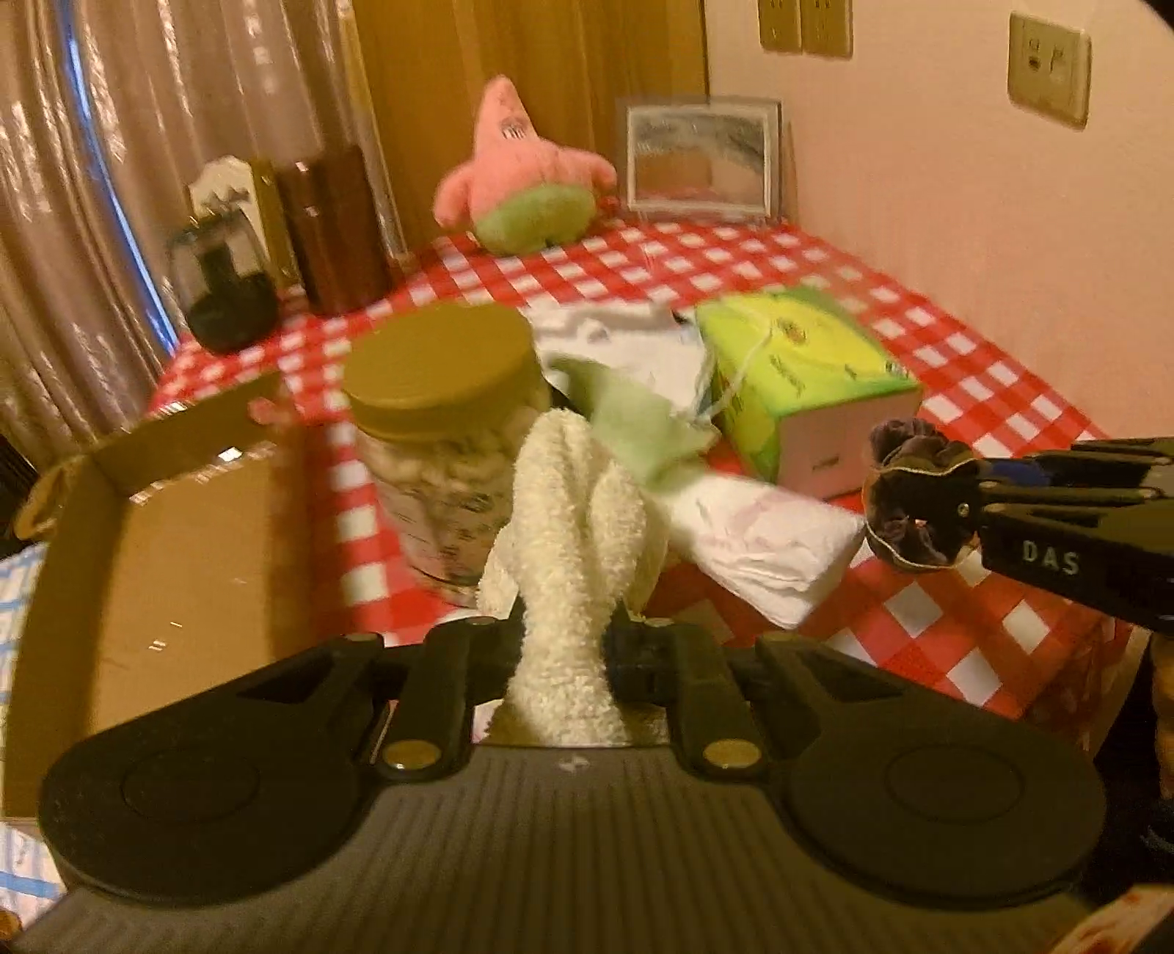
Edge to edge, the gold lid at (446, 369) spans 8.2 centimetres.
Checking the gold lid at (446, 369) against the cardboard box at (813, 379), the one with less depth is the gold lid.
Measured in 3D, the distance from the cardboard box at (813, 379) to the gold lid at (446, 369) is 18.2 centimetres.
